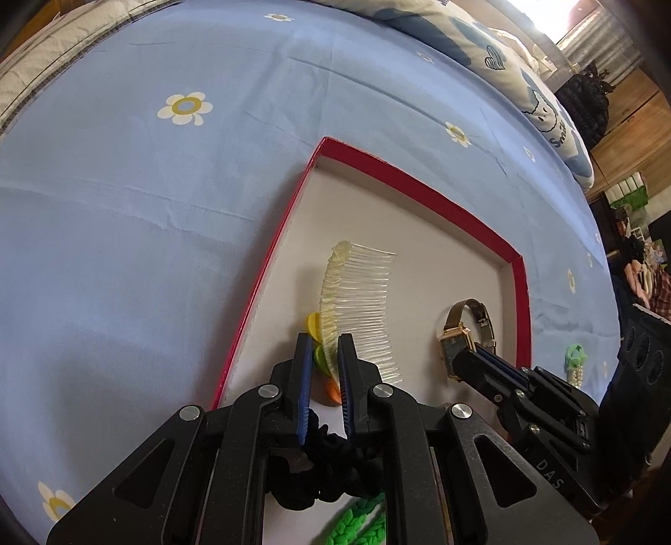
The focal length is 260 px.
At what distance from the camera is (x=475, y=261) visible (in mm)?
201

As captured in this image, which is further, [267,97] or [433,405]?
[267,97]

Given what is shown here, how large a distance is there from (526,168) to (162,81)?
581 mm

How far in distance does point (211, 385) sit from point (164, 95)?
22.8 centimetres

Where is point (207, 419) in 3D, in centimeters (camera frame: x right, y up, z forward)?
(-3.6, -4.5, 6.6)

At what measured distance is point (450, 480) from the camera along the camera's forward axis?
0.157 feet

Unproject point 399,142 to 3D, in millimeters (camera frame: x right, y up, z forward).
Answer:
(72, 128, 218)

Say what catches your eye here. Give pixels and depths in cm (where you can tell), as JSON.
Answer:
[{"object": "green braided band", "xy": [361, 520]}, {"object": "green bow", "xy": [575, 361]}, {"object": "black scrunchie", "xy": [331, 461], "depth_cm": 9.4}, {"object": "red-rimmed tray", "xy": [413, 180], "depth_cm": 17.3}, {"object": "clear hair comb", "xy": [361, 305]}]

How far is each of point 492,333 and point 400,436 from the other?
160 mm

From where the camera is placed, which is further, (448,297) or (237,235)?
(448,297)

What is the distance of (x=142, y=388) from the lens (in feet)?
0.31

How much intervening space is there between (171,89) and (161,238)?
0.508 feet

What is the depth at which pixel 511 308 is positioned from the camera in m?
0.19

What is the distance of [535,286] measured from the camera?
235mm

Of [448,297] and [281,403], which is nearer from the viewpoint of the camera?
[281,403]

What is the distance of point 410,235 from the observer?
182 mm

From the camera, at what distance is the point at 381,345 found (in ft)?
0.47

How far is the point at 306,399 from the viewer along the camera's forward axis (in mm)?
78
